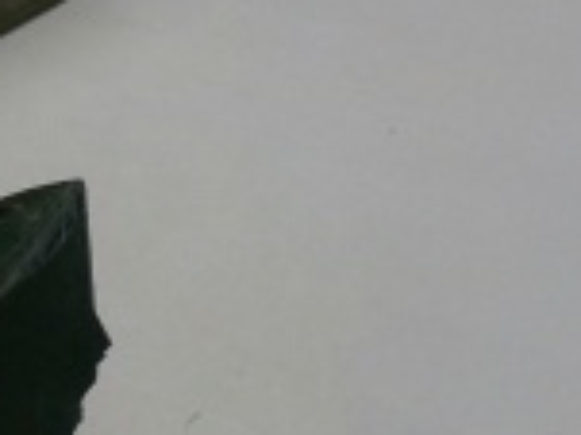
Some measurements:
estimated depth of the point at (459, 225) ... 279 mm.
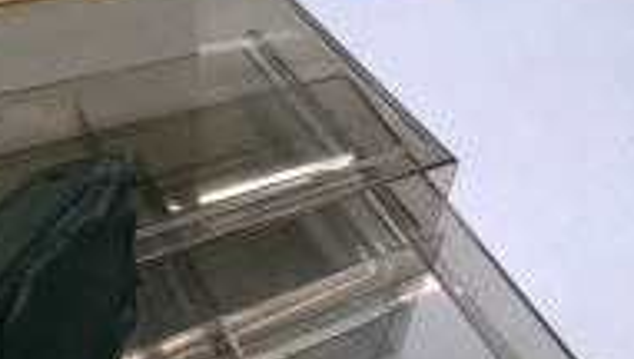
estimated depth of the point at (373, 11) ... 468 mm.
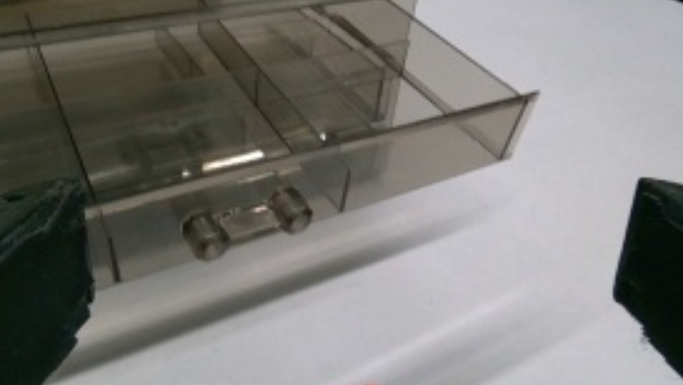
estimated depth of the point at (506, 138) ... 202 mm.
